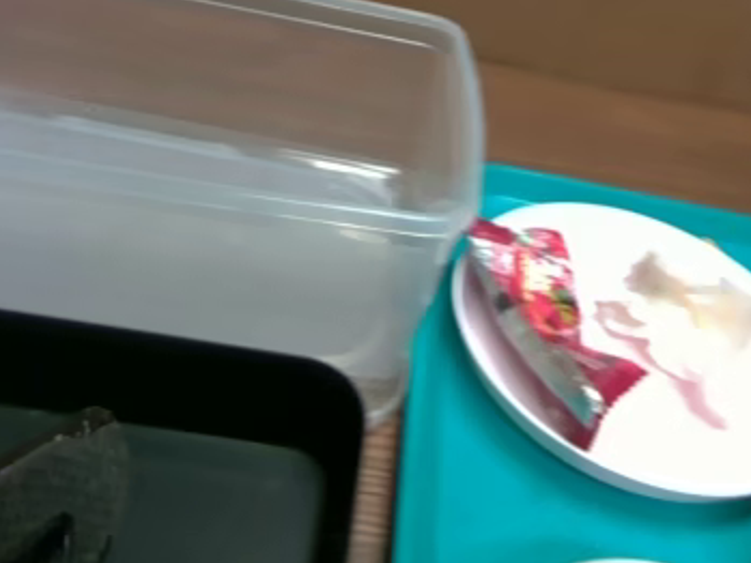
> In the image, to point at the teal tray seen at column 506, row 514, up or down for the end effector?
down
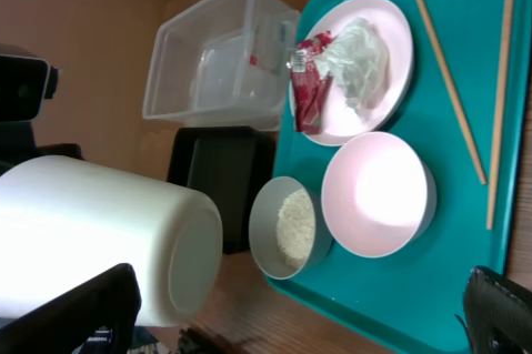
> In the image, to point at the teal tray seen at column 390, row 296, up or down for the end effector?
down
